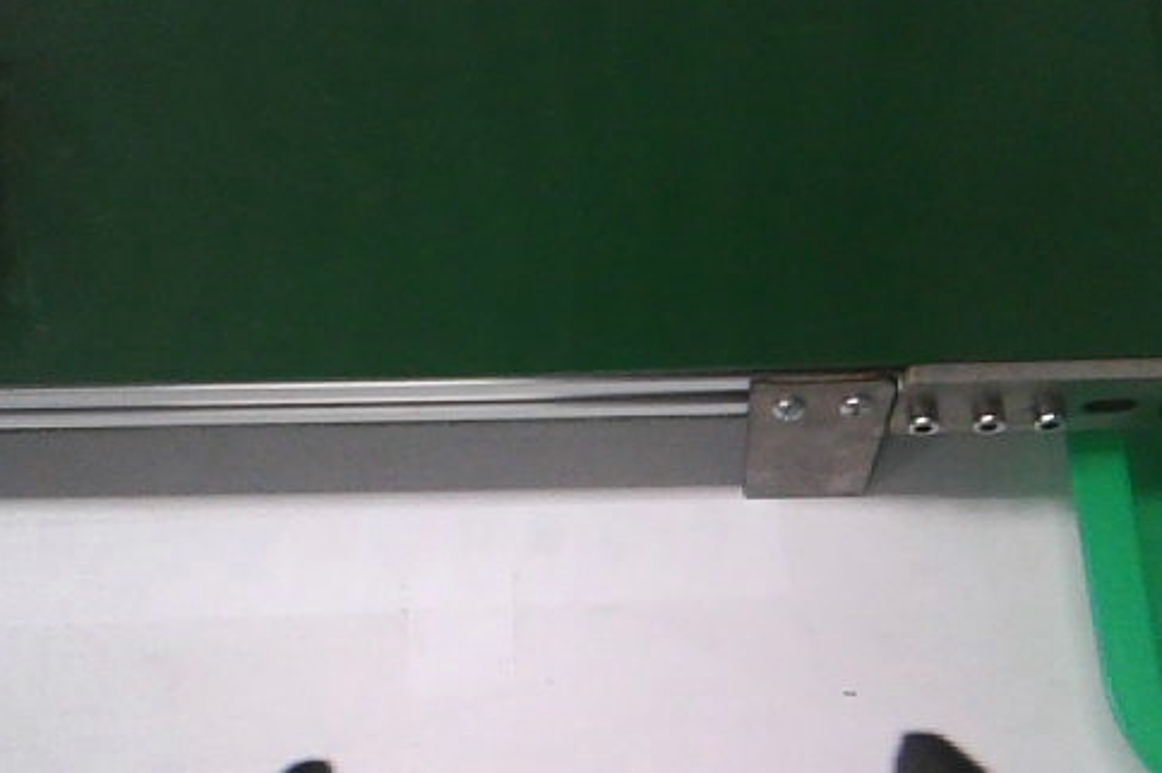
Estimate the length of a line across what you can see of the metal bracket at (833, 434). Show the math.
True size ≈ 3.4 cm
Edge pixels: (747, 434), (884, 434)
Size in the image = 884 − 747 = 137 px
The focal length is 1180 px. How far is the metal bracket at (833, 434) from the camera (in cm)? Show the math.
Distance from the camera = focal length × true size / size in the image = 1180 × 3.4 / 137 = 29.3 cm
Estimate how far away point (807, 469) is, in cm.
31.5
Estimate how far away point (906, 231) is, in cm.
28.0
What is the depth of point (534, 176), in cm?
29.2
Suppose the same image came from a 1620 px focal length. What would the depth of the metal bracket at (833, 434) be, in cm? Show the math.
Distance from the camera = focal length × true size / size in the image = 1620 × 3.4 / 137 = 40.2 cm
